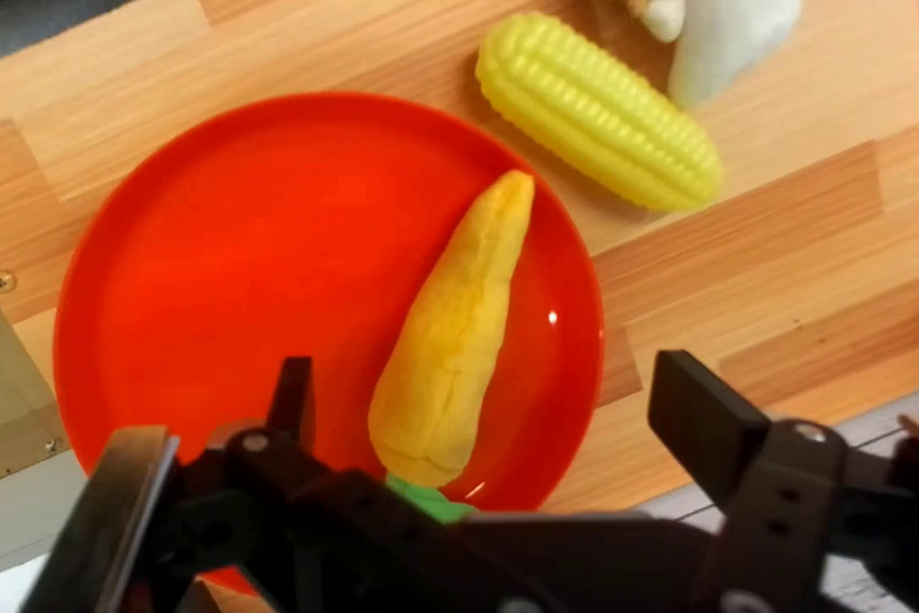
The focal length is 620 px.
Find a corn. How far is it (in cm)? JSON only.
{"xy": [601, 114], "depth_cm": 19.4}
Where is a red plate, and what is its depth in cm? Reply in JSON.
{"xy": [235, 248], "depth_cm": 22.0}
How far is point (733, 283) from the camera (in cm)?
24.4
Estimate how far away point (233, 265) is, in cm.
22.2
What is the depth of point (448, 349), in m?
0.209
